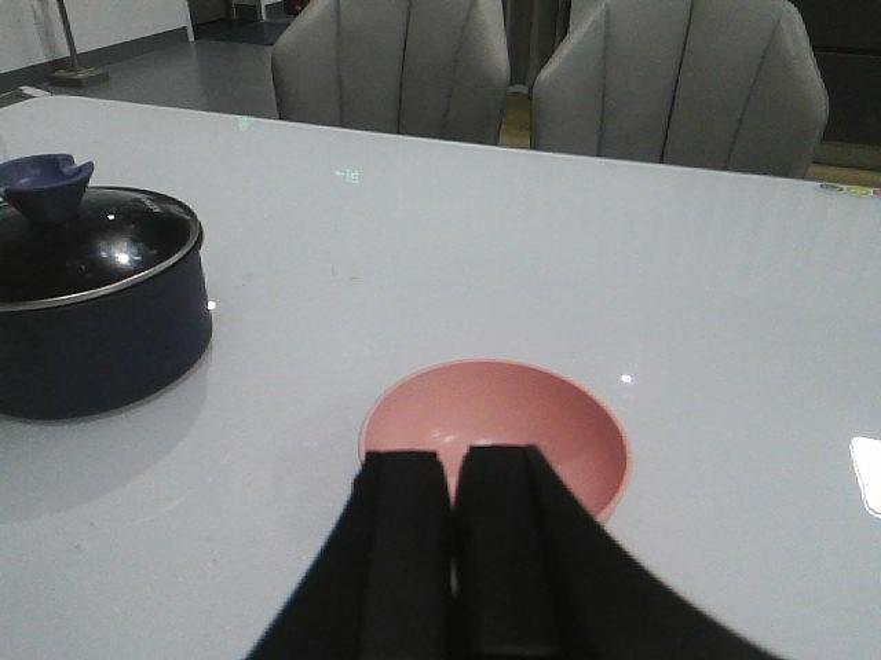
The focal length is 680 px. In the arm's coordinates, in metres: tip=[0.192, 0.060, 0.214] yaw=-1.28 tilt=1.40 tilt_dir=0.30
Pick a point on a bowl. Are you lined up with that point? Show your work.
Bowl: pixel (450, 406)
Where the gripper would land if lowered straight down: (453, 500)
Error right in the picture ≈ -0.001 m
Error up in the picture ≈ 0.231 m
Picture right, in the arm's axes = (cos(yaw), sin(yaw)) = (cos(-1.28), sin(-1.28)) = (0.287, -0.958)
Picture up, in the arm's axes = (-sin(yaw), cos(yaw)) = (0.958, 0.287)
Move = error right * picture right + error up * picture up = -0.001 * (0.287, -0.958) + 0.231 * (0.958, 0.287) = (0.221, 0.067) m
Goal = tip + move = (0.192, 0.060) + (0.221, 0.067) = (0.413, 0.127) m
Distance to move = sqrt(0.221^2 + 0.067^2) = 0.231 m
Lined up (within 0.02 m)? 0.231 >= 0.02, so no
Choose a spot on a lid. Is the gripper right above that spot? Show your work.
Lid: pixel (127, 234)
Where the gripper would land if lowered straight down: (453, 500)
Error right in the picture ≈ -0.208 m
Error up in the picture ≈ 0.322 m
Picture right, in the arm's axes = (cos(yaw), sin(yaw)) = (cos(-1.28), sin(-1.28)) = (0.287, -0.958)
Picture up, in the arm's axes = (-sin(yaw), cos(yaw)) = (0.958, 0.287)
Move = error right * picture right + error up * picture up = -0.208 * (0.287, -0.958) + 0.322 * (0.958, 0.287) = (0.249, 0.292) m
Goal = tip + move = (0.192, 0.060) + (0.249, 0.292) = (0.441, 0.352) m
Distance to move = sqrt(0.249^2 + 0.292^2) = 0.384 m
Lined up (within 0.02 m)? 0.384 >= 0.02, so no
